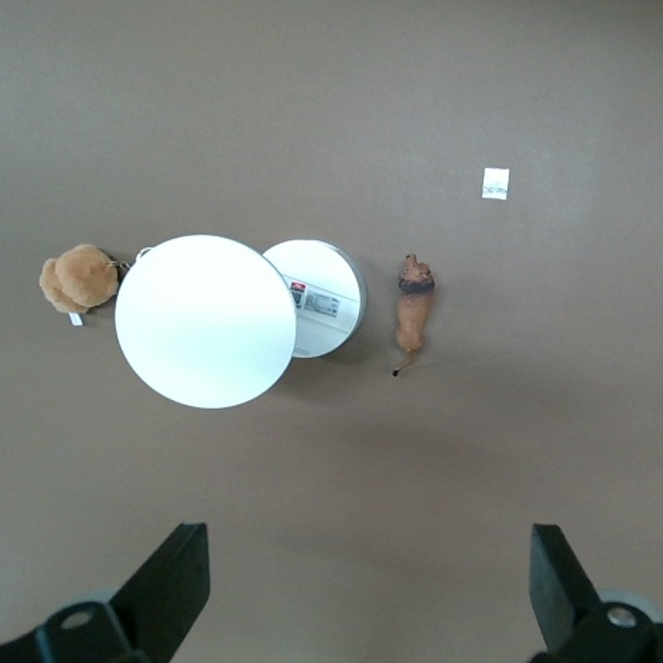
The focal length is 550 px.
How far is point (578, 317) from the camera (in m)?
0.553
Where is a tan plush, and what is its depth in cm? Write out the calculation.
Location: (79, 280)
Edge pixels: (45, 296), (115, 261)
Size in pixels = sqrt((115 - 45)**2 + (296 - 261)**2) = 78 px
Real size ~ 7.7 cm
Depth = focal length * real size / size in pixels = 550 * 7.7 / 78 = 54.3 cm
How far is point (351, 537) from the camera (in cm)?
61.0
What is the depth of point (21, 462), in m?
0.632
